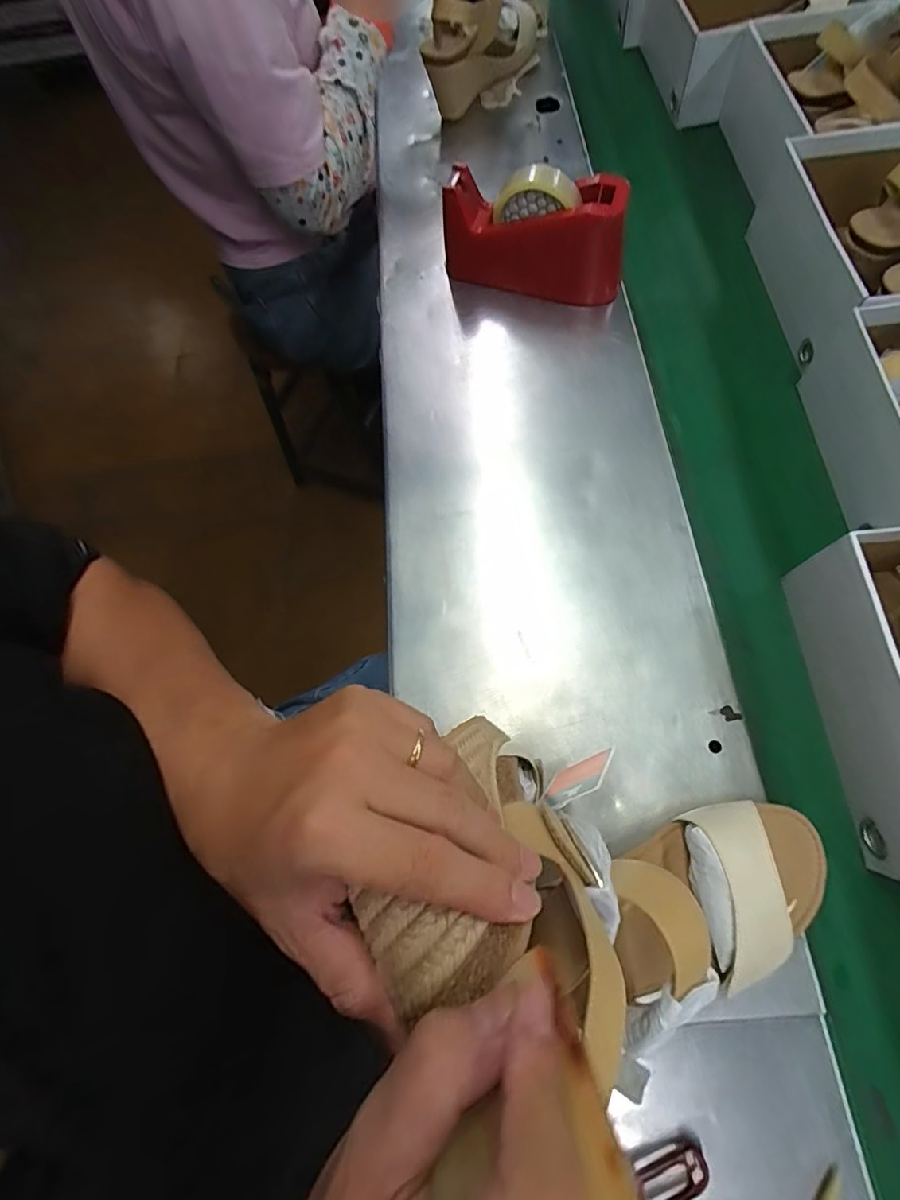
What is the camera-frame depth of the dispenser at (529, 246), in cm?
56.4
